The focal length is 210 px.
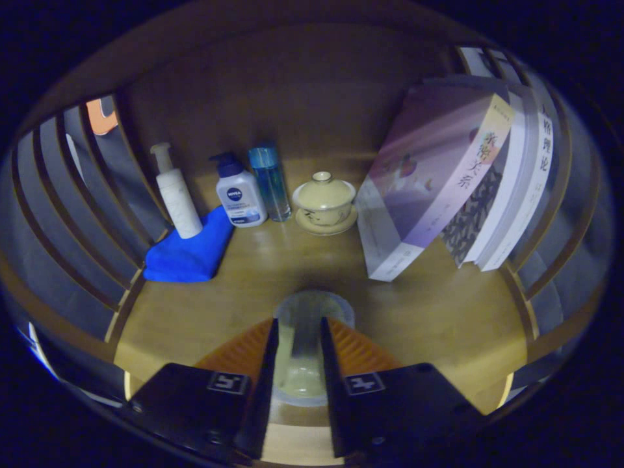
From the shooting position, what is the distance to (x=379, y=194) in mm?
242

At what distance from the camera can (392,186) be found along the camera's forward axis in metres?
0.212

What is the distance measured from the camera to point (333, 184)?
0.854ft

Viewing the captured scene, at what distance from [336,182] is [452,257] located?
7.47 inches

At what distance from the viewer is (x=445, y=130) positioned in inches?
5.07

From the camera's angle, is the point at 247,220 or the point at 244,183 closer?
the point at 244,183

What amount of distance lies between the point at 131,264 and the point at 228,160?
0.786ft

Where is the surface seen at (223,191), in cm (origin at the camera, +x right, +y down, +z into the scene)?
(-12.1, -6.8, 26.5)

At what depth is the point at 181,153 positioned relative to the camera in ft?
0.852

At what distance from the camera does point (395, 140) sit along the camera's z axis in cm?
22.2

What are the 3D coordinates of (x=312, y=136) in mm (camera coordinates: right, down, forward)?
(2, -153, 256)

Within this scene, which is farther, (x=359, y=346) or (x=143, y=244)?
(x=143, y=244)

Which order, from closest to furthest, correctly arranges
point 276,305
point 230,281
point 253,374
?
point 253,374
point 276,305
point 230,281

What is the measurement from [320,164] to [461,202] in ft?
0.676

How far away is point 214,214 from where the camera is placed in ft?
1.063

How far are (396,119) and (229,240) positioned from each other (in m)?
0.314

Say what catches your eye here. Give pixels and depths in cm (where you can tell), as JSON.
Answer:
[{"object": "dark blue pump", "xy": [237, 195], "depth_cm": 27.3}, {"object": "wooden countertop", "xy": [442, 312], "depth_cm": 17.0}, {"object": "slim blue bottle", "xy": [269, 182], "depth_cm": 27.2}, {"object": "saucer", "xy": [326, 230], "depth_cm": 27.5}, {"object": "white pump bottle", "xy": [177, 195], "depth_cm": 26.7}, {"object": "clear glass cup", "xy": [299, 370]}]

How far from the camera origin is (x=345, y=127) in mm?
245
